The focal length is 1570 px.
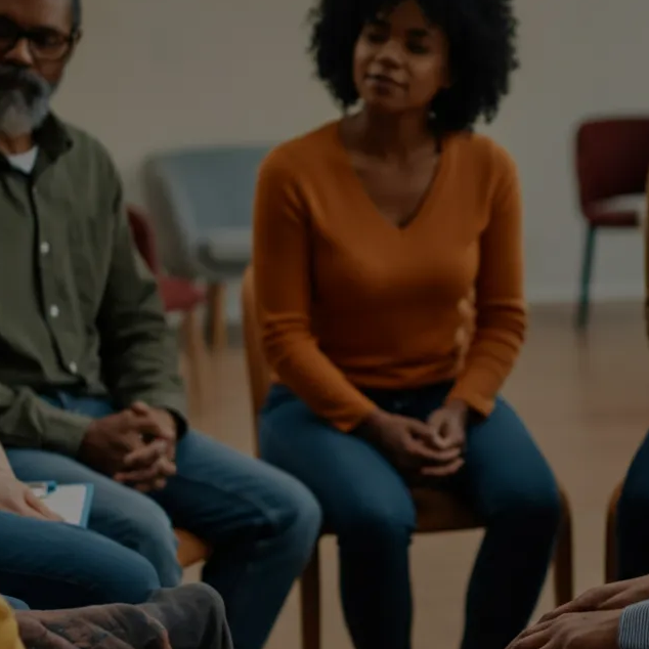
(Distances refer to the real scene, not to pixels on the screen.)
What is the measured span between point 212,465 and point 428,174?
71 cm

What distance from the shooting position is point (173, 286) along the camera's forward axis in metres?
5.50

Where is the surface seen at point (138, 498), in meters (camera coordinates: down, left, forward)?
(0.28, 0.30, 2.56)

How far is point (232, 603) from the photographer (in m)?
2.67

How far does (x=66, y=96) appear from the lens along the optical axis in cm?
740

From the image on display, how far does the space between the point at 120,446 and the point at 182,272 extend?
429 centimetres

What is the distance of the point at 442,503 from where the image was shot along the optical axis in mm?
2801

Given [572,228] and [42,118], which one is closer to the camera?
[42,118]

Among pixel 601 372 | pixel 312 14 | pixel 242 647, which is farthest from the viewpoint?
pixel 601 372

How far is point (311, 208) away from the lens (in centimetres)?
288

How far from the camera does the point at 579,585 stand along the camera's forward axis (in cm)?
365

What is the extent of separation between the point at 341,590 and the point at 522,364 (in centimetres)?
393

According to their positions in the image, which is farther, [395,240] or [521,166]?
[521,166]

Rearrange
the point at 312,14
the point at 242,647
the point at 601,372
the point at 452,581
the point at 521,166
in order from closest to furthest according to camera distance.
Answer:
the point at 242,647
the point at 312,14
the point at 452,581
the point at 601,372
the point at 521,166

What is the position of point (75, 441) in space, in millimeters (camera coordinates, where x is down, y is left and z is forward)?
(199, 422, 2679)

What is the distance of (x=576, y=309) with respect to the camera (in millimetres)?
7854

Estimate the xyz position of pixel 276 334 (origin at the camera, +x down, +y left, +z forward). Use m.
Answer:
(0.02, 0.09, 2.89)

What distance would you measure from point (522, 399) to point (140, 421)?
3314mm

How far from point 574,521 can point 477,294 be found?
55.2 inches

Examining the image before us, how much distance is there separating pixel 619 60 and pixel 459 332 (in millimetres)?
5180

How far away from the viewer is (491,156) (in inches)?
119

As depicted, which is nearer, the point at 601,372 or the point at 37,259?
the point at 37,259

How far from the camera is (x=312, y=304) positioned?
2.96 metres
